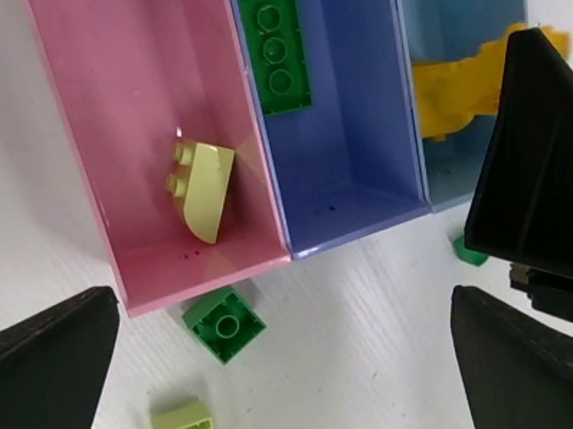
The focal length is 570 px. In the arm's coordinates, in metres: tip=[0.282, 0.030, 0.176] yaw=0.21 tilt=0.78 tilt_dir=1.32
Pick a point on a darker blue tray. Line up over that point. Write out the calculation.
Darker blue tray: at (334, 159)
Spot straight below the gripper: (169, 213)
Error right in the picture ≈ 0.098 m
Error up in the picture ≈ 0.024 m
Picture right, in the arm's axes = (cos(yaw), sin(yaw)) = (cos(0.21), sin(0.21)) = (0.978, 0.208)
Picture up, in the arm's axes = (-sin(yaw), cos(yaw)) = (-0.208, 0.978)
Move = error right × picture right + error up × picture up = 0.098 × (0.978, 0.208) + 0.024 × (-0.208, 0.978) = (0.091, 0.044) m
Goal = tip + move = (0.282, 0.030) + (0.091, 0.044) = (0.373, 0.074) m
Distance to move = √(0.091² + 0.044²) = 0.101 m
Lined up already (within 0.02 m)? 0.101 ≥ 0.02, so no
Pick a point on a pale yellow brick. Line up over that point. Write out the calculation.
Pale yellow brick: at (205, 187)
Spot straight below the gripper: (169, 213)
Error right in the picture ≈ 0.013 m
Error up in the picture ≈ 0.015 m
Picture right, in the arm's axes = (cos(yaw), sin(yaw)) = (cos(0.21), sin(0.21)) = (0.978, 0.208)
Picture up, in the arm's axes = (-sin(yaw), cos(yaw)) = (-0.208, 0.978)
Move = error right × picture right + error up × picture up = 0.013 × (0.978, 0.208) + 0.015 × (-0.208, 0.978) = (0.010, 0.017) m
Goal = tip + move = (0.282, 0.030) + (0.010, 0.017) = (0.292, 0.047) m
Distance to move = √(0.010² + 0.017²) = 0.01972 m
Lined up already (within 0.02 m)? 0.01972 < 0.02, so yes
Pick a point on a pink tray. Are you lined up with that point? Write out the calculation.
Pink tray: at (111, 101)
Spot straight below the gripper: (169, 213)
Error right in the picture ≈ -0.024 m
Error up in the picture ≈ 0.056 m
Picture right, in the arm's axes = (cos(yaw), sin(yaw)) = (cos(0.21), sin(0.21)) = (0.978, 0.208)
Picture up, in the arm's axes = (-sin(yaw), cos(yaw)) = (-0.208, 0.978)
Move = error right × picture right + error up × picture up = -0.024 × (0.978, 0.208) + 0.056 × (-0.208, 0.978) = (-0.035, 0.050) m
Goal = tip + move = (0.282, 0.030) + (-0.035, 0.050) = (0.247, 0.080) m
Distance to move = √((-0.035)² + 0.050²) = 0.061 m
Lined up (within 0.02 m)? 0.061 ≥ 0.02, so no
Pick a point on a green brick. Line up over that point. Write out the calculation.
Green brick: at (274, 26)
Spot straight below the gripper: (169, 213)
Error right in the picture ≈ 0.057 m
Error up in the picture ≈ 0.093 m
Picture right, in the arm's axes = (cos(yaw), sin(yaw)) = (cos(0.21), sin(0.21)) = (0.978, 0.208)
Picture up, in the arm's axes = (-sin(yaw), cos(yaw)) = (-0.208, 0.978)
Move = error right × picture right + error up × picture up = 0.057 × (0.978, 0.208) + 0.093 × (-0.208, 0.978) = (0.036, 0.103) m
Goal = tip + move = (0.282, 0.030) + (0.036, 0.103) = (0.318, 0.133) m
Distance to move = √(0.036² + 0.103²) = 0.109 m
Lined up already (within 0.02 m)? 0.109 ≥ 0.02, so no
